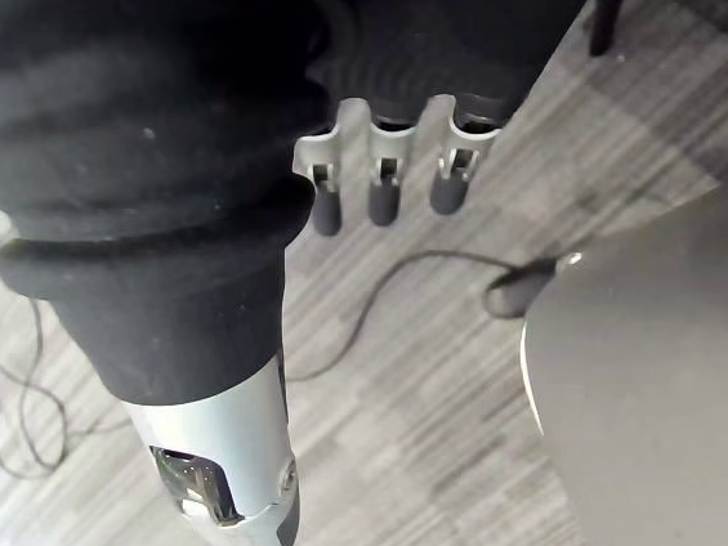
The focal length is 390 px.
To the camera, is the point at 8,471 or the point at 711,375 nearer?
the point at 711,375

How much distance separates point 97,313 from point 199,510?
49 mm

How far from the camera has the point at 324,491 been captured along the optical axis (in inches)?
23.40

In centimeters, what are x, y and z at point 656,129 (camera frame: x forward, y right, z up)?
(50.7, 38.0, 18.7)

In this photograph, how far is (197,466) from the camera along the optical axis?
0.07 m

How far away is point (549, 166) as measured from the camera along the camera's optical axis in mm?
547

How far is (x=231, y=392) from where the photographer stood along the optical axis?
0.07 meters

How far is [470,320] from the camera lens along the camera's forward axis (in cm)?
55.3

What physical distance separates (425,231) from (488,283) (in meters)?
0.12

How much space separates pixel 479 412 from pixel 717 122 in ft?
1.56

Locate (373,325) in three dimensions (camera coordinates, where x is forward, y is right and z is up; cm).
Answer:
(59.8, 1.4, -8.1)

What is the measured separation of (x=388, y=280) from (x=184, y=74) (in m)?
0.56

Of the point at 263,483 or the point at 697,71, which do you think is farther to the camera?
the point at 697,71

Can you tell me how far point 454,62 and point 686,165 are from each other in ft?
1.87

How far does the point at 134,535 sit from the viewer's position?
0.70 meters

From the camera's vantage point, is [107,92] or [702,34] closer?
[107,92]

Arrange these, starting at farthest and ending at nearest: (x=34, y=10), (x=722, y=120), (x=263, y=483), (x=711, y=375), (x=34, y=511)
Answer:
(x=34, y=511) → (x=722, y=120) → (x=711, y=375) → (x=263, y=483) → (x=34, y=10)

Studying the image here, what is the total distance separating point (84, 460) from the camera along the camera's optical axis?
770mm

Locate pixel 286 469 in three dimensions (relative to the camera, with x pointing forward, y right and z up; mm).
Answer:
(87, -18, -45)

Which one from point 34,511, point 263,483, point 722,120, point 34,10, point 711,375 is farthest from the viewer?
point 34,511

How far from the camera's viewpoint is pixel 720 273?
0.15 m

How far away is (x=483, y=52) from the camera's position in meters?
0.08

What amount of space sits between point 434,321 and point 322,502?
1.088 ft
